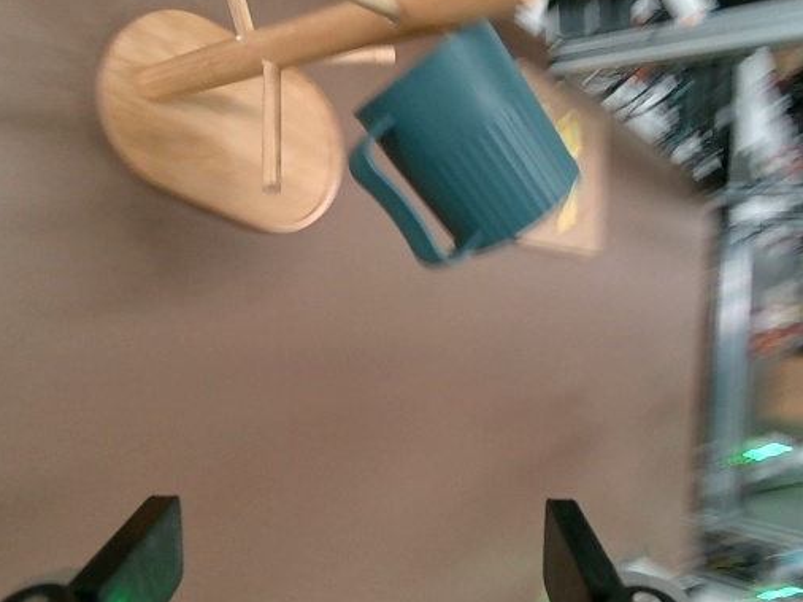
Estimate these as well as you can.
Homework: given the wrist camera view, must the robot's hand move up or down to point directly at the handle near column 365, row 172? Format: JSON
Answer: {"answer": "up"}
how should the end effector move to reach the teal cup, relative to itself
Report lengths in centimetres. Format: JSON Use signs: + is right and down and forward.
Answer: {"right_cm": 3.6, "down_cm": -12.2, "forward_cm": 12.8}
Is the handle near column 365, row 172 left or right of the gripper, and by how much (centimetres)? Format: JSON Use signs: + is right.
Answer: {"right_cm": -0.8}
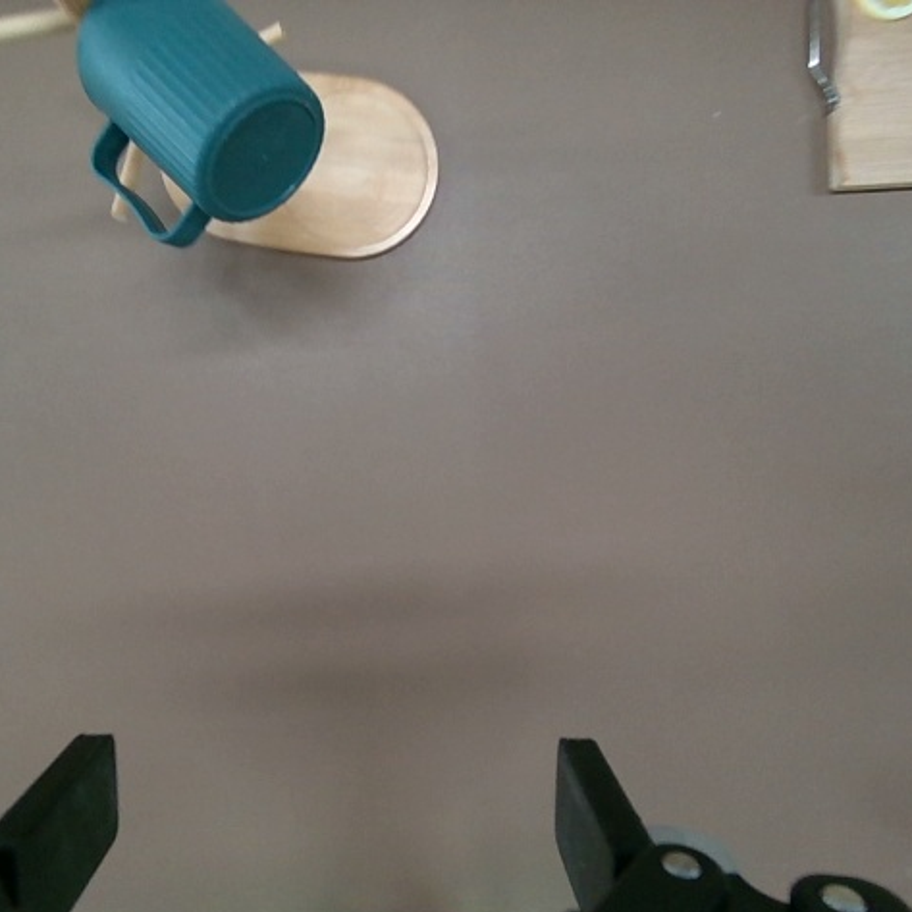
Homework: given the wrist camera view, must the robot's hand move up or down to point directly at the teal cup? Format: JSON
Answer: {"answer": "up"}
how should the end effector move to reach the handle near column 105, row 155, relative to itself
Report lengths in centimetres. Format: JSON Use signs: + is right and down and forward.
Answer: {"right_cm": -13.8, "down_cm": -20.7, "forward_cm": 24.5}
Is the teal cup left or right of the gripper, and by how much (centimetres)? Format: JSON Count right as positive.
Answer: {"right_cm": -7.9}
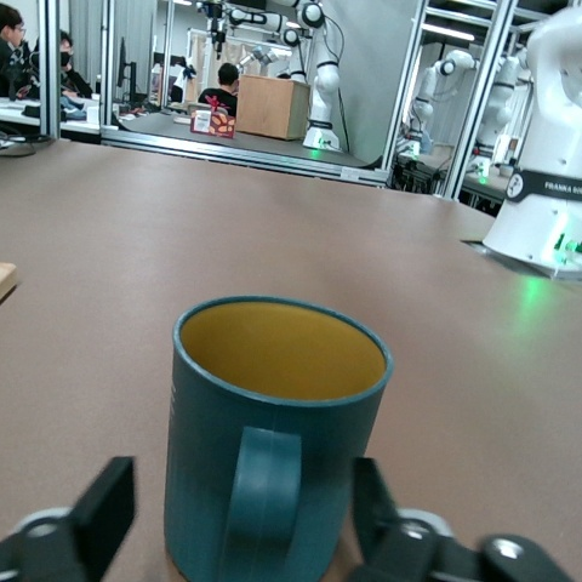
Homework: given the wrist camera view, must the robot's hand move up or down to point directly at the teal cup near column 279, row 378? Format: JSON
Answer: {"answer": "up"}
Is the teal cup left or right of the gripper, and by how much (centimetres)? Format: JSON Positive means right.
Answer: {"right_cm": 1.3}
